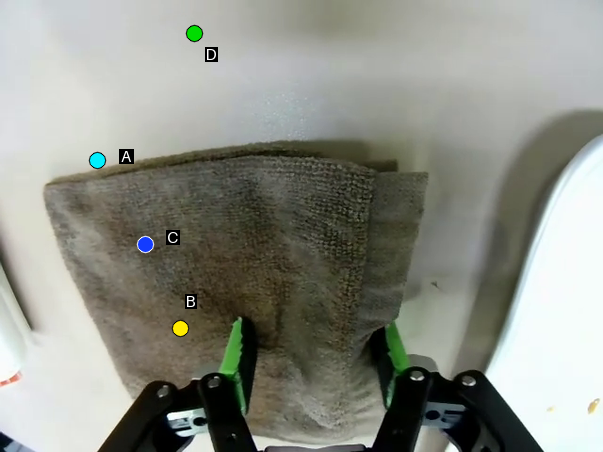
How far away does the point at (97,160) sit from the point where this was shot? 12.9 cm
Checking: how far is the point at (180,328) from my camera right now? 14.8 cm
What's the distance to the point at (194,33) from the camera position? 10.5 cm
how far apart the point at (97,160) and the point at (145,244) 4.3 cm
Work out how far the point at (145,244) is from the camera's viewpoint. 13.6 cm
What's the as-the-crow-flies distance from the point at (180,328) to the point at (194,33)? 12.4 cm
